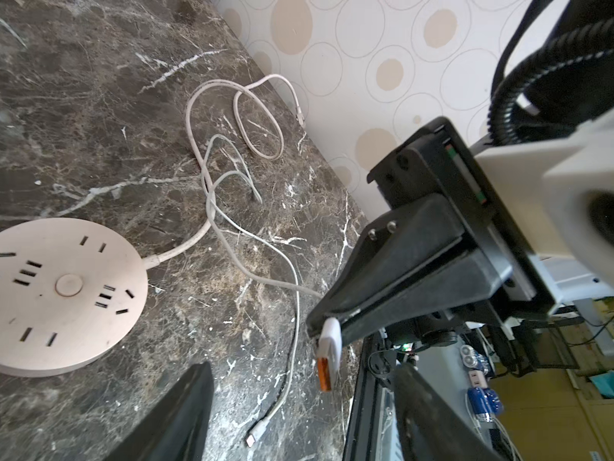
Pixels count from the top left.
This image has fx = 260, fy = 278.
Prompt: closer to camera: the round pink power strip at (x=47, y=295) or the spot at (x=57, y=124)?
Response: Looks like the round pink power strip at (x=47, y=295).

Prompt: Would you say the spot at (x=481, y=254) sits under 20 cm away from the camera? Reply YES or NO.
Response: YES

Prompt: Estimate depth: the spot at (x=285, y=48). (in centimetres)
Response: Maybe 62.1 cm.

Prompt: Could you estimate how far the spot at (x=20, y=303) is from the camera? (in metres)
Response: 0.157 m, roughly.

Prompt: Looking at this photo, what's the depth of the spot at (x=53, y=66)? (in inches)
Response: 10.2 in.

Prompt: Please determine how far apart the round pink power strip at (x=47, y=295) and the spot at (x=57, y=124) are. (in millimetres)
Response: roughly 167 mm

